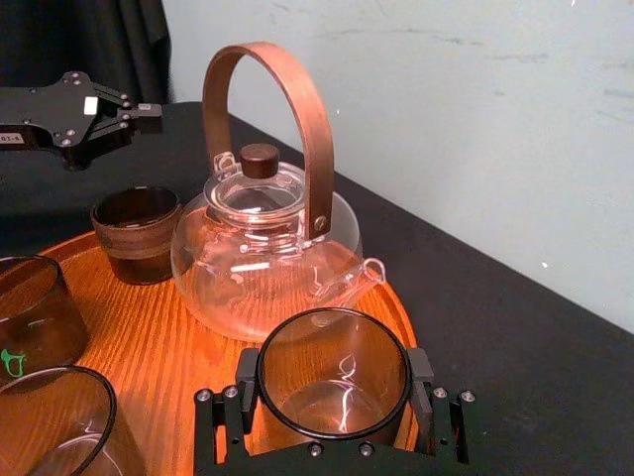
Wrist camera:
Query: How far into the scene is pixel [313, 413], counting from the camera?
(A) 91 mm (B) 190 mm (C) 44 mm
Result: B
Query: Who's closer to the camera, pixel [136, 50] or pixel [579, 415]?
(A) pixel [579, 415] (B) pixel [136, 50]
Result: A
Query: What distance is pixel [345, 150] from the camera at?
(A) 519 mm (B) 281 mm (C) 958 mm
Result: A
